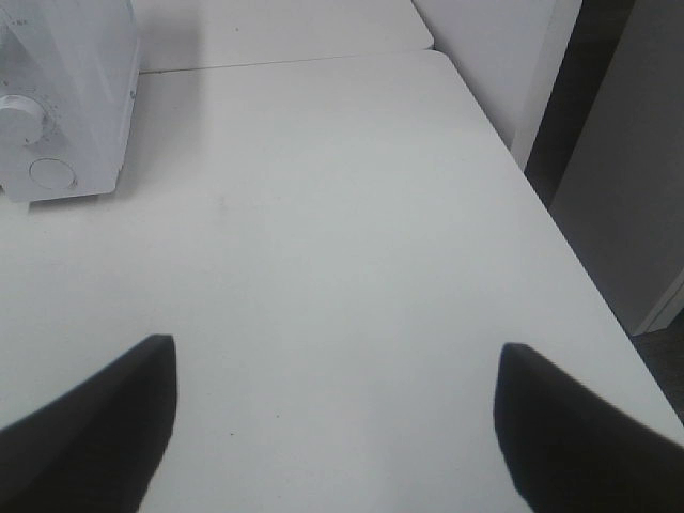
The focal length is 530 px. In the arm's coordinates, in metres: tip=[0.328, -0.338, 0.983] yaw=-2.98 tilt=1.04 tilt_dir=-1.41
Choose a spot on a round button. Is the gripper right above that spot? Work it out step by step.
Round button: at (22, 114)
Where the gripper would land: below the picture
Offset right in the picture ≈ -0.240 m
Offset up in the picture ≈ 0.287 m
Picture right, in the arm's axes = (cos(yaw), sin(yaw)) = (cos(-2.98), sin(-2.98)) = (-0.987, -0.161)
Picture up, in the arm's axes = (-sin(yaw), cos(yaw)) = (0.161, -0.987)
Move = offset right × picture right + offset up × picture up = -0.240 × (-0.987, -0.161) + 0.287 × (0.161, -0.987) = (0.283, -0.245) m
Goal = tip + move = (0.328, -0.338) + (0.283, -0.245) = (0.611, -0.583) m
Distance to move = √(0.283² + (-0.245)²) = 0.374 m
Lined up (within 0.02 m)? 0.374 ≥ 0.02, so no
